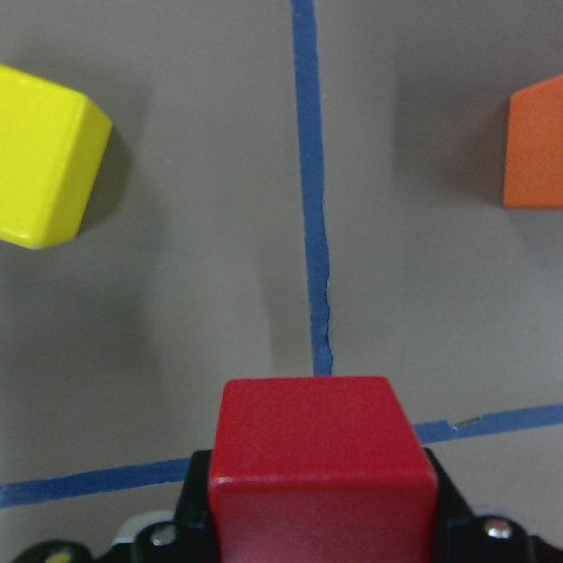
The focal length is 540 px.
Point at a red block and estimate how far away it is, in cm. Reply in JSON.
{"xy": [324, 477], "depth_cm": 12.0}
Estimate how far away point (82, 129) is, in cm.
16.9
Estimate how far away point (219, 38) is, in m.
0.211
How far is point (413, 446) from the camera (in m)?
0.129
